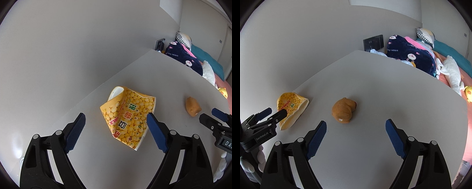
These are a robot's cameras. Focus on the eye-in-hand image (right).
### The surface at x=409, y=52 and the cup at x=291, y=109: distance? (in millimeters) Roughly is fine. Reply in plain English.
That's roughly 527 millimeters.

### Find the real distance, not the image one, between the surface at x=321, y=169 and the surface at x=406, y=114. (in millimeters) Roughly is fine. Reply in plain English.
Straight line: 178 millimeters.

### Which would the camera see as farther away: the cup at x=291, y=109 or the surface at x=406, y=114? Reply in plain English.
Farther: the cup at x=291, y=109

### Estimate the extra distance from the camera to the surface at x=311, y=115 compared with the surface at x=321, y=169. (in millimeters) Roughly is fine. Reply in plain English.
Approximately 74 millimeters.

